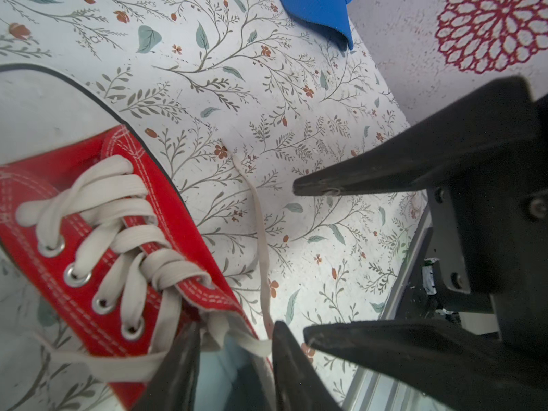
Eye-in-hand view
### Is point column 389, row 60 or is point column 108, row 243 the farther one from the camera?
point column 389, row 60

### Can you see whether point column 133, row 65 or point column 70, row 295 is farther from the camera?
point column 133, row 65

### What's the depth of point column 165, row 307 in this frame? [cm] Leave out the unit.
8.8

### Is point column 227, row 79 in front of point column 87, row 128, as seen from the camera? Yes or no?
No.

